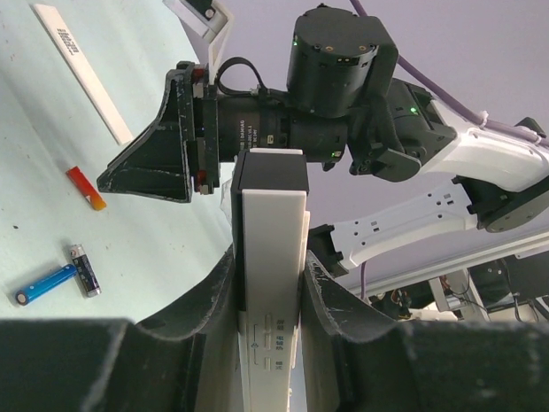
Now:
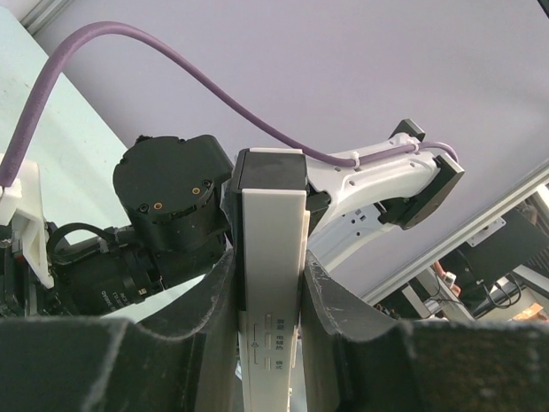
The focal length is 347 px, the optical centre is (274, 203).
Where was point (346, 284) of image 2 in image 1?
[379, 260]
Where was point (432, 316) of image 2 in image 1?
[449, 312]
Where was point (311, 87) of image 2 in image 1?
[411, 45]
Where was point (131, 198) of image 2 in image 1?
moved
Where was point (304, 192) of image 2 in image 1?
moved
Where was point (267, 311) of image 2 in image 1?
moved
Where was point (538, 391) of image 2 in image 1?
on the gripper
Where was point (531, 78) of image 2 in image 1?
out of view
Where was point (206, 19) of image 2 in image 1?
out of view
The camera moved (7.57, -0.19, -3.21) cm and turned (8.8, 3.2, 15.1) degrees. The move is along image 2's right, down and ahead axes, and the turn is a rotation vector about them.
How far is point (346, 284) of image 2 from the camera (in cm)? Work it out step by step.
Match in image 1: (379, 260)
Lens distortion: small
Without the rotation = (379, 260) rotated by (-8.8, -3.2, -15.1) degrees = (380, 287)
Shift in x = 380 − 346 = 34 px
Pixels from centre = 380 − 274 = 106 px
Depth = (focal length × move right − pixels from centre × move ahead) ÷ shift = (347 × 7.57 − 106 × (-3.21)) ÷ 34 = (2626.79 − (-340.26)) ÷ 34 = 2967.05 ÷ 34 = 87.3 cm
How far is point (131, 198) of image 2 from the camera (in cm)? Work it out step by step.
Match in image 1: it moved, so can't triangulate
Estimated depth ≈ 18.6 cm
